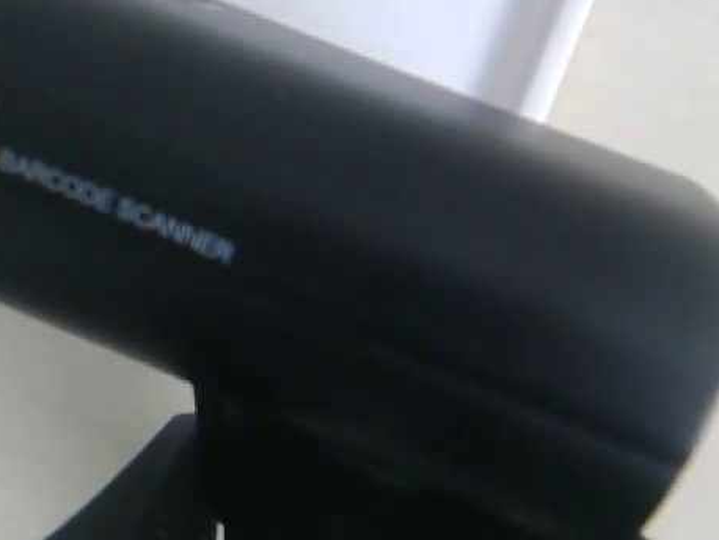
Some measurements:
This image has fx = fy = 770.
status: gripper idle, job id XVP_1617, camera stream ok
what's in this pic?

A blurry close-up of a black barcode scanner over a pale surface, with something white behind it.

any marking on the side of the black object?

Yes, it has light-coloured lettering that reads "BARCODE SCANNER".

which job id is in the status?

XVP_1617

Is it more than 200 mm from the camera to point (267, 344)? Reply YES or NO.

NO.

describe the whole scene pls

A black barcode scanner fills most of the frame, tilted and slightly blurred. Behind it is a pale beige surface, with a white object partly visible at the top.

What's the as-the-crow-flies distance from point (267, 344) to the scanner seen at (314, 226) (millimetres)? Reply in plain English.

Between point (267, 344) and the scanner seen at (314, 226), the distance is 13 mm.

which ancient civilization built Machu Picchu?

The Inca

